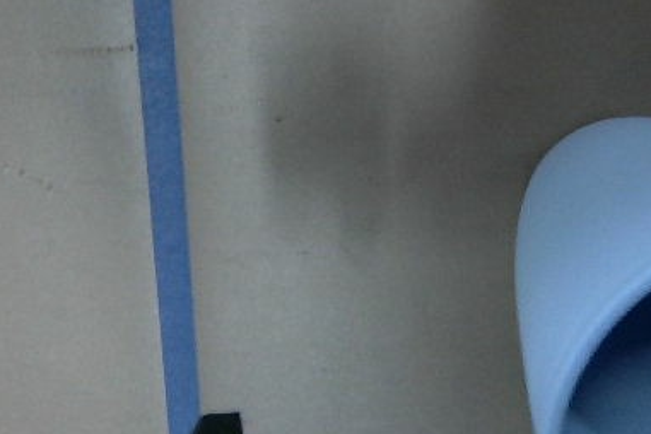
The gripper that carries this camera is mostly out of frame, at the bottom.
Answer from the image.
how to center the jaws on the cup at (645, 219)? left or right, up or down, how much Right: 0.025 m, then up: 0.046 m.
